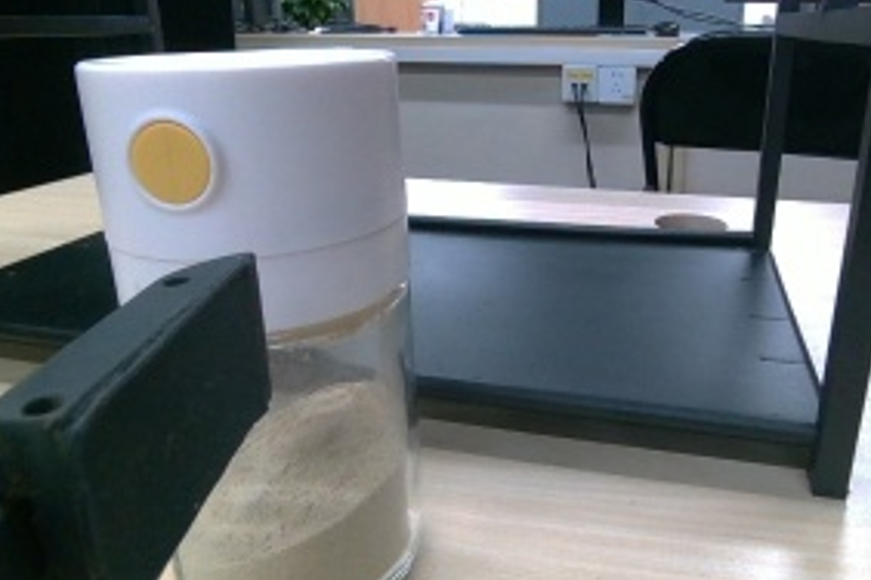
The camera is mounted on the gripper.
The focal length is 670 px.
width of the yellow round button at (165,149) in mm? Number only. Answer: 16
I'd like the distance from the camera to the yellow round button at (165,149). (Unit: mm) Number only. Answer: 125
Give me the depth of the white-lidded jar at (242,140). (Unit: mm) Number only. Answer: 126
